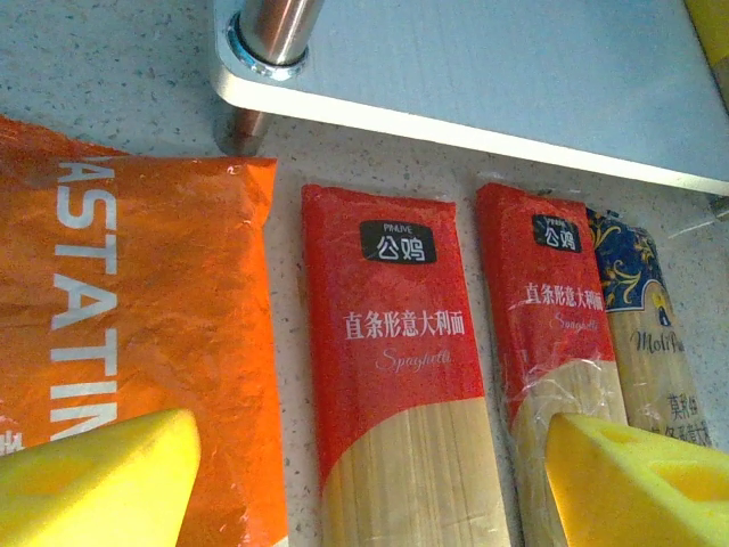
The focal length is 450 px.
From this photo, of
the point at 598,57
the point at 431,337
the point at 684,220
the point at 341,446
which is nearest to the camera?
the point at 341,446

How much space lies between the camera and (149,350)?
0.128 meters

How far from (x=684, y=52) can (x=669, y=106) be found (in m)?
0.077

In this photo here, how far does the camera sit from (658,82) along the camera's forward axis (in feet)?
0.998

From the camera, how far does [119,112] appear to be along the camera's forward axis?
0.648ft

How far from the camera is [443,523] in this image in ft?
0.589

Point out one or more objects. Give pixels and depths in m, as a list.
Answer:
- metal leg (273, 29): 0.149 m
- orange bag (114, 285): 0.128 m

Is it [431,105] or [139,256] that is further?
[431,105]

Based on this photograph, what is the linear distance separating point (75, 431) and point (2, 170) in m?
0.077

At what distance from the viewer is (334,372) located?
0.611 ft

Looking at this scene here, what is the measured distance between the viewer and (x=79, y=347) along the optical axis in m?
0.119

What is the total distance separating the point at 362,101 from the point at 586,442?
0.484ft

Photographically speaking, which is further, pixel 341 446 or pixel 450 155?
pixel 450 155

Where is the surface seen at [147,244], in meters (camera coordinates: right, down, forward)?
(-0.068, -0.009, 0.139)

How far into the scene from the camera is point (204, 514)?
12.8 cm

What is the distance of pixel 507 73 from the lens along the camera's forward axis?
228 mm

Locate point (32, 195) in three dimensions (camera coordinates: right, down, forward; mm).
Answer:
(-95, -22, 125)

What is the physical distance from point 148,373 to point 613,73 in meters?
0.309
